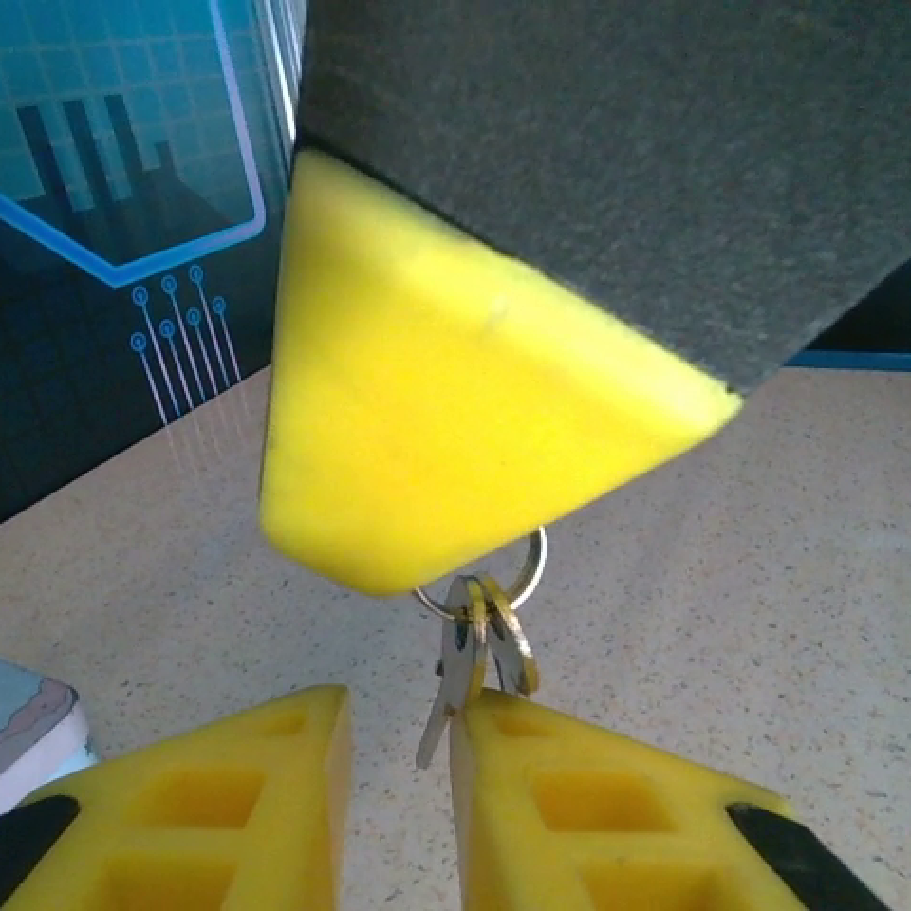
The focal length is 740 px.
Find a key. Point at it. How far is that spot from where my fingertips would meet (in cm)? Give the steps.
Where the fingertips would meet: at (399, 725), depth ≈ 9.3 cm
Key: at (505, 634), depth ≈ 7.8 cm
Forward = object depth − fingertip depth = 7.8 − 9.3 = -1.5 cm
Right of the fingertips ≈ 1.1 cm
Down from the fingertips ≈ -1.5 cm
Total distance = √(forward² + right² + down²) = √((-1.5)² + 1.1² + (-1.5)²) = 2.4 cm
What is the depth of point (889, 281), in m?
0.609
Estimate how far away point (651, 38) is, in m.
0.046
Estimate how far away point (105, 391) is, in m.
0.675
